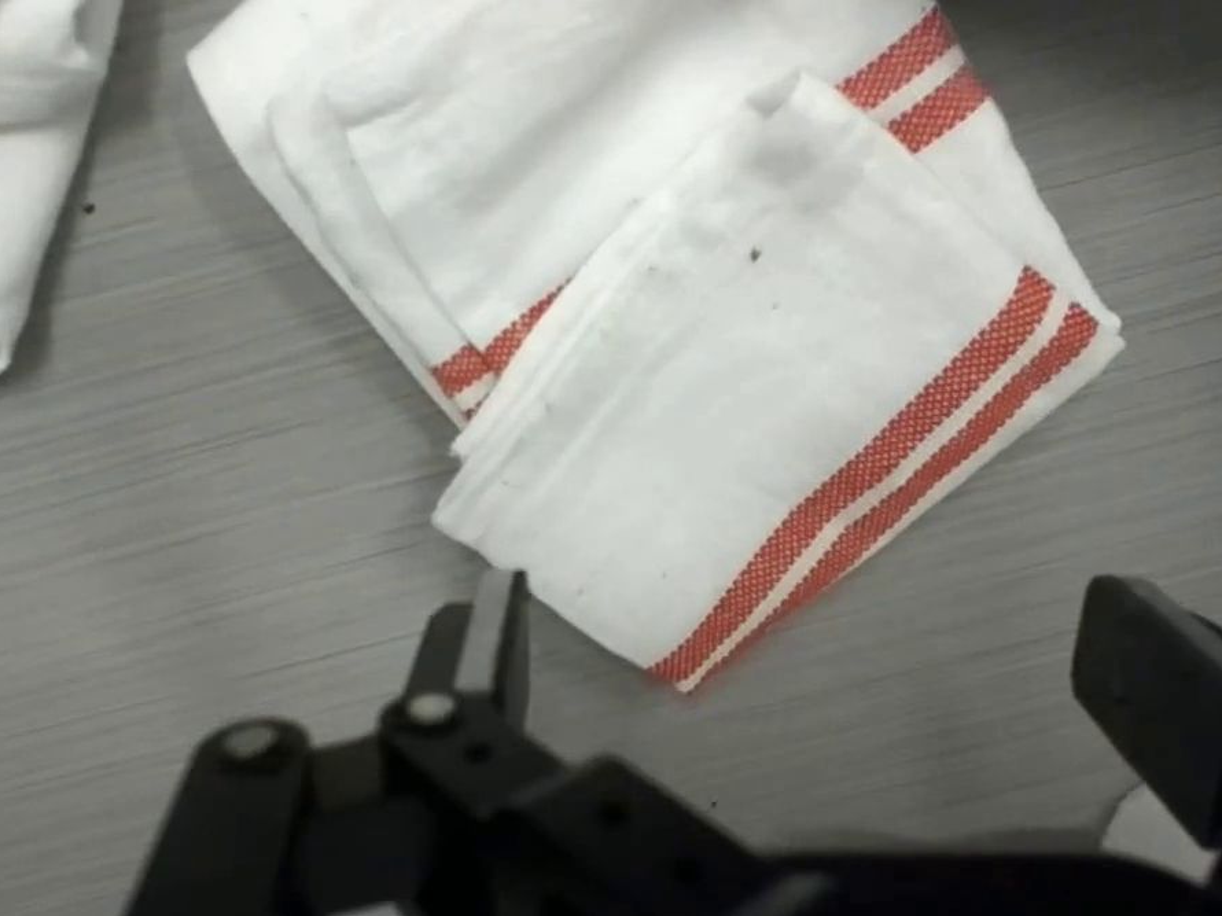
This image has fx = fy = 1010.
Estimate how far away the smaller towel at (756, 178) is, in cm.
24.1
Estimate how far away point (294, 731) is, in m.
0.109
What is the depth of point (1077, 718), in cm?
30.2
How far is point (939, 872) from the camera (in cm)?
9.6
